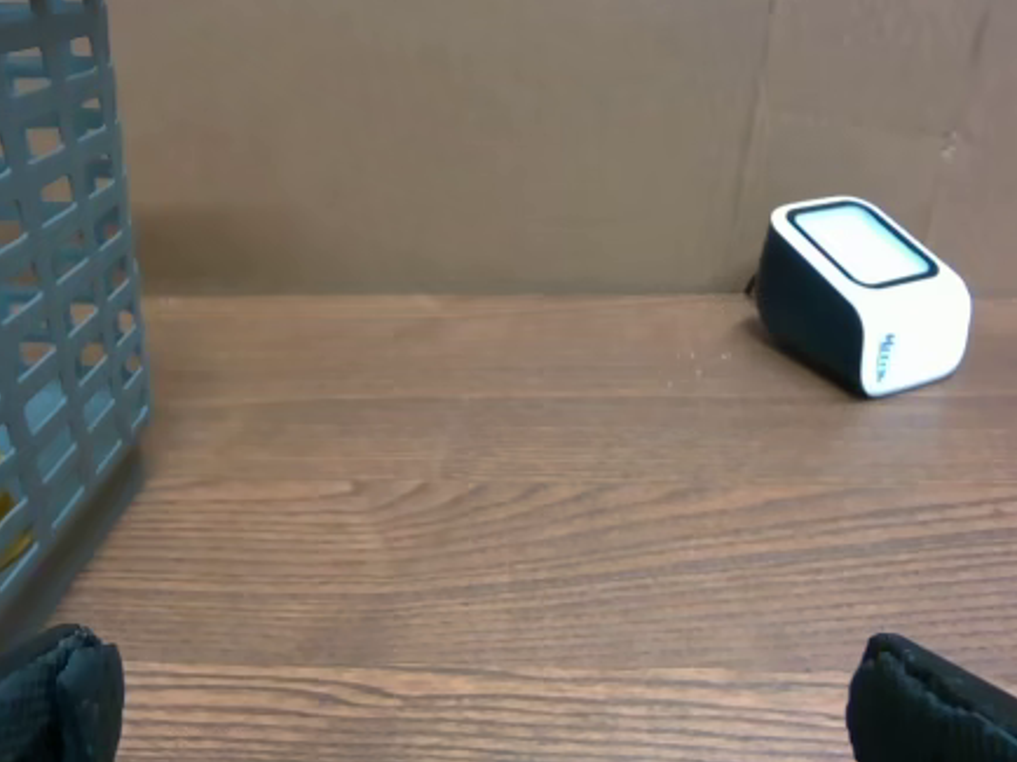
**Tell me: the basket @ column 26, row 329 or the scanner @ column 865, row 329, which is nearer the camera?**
The basket

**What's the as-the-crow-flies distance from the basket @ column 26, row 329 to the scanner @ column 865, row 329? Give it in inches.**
Roughly 16.8 inches

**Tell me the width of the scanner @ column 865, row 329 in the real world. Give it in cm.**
Roughly 14.2 centimetres

